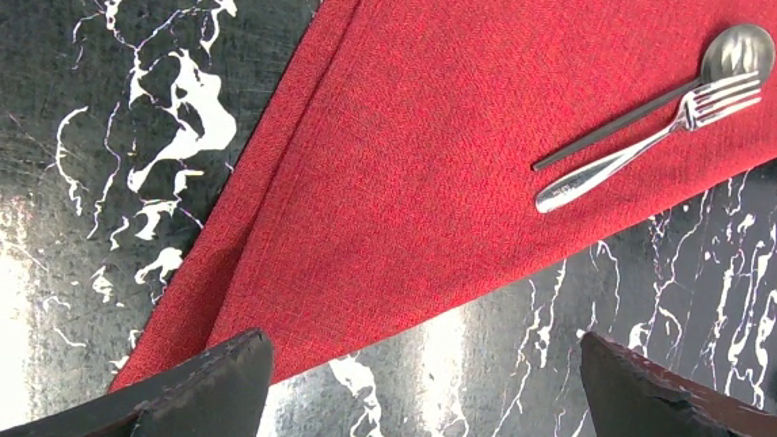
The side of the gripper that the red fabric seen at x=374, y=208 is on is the left.
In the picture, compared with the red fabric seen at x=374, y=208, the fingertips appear lower.
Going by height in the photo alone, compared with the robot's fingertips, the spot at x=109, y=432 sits lower.
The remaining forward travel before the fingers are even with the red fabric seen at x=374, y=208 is 4.3 inches.
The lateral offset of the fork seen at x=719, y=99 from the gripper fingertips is 7.7 inches to the right.
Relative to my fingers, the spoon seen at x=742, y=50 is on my right.
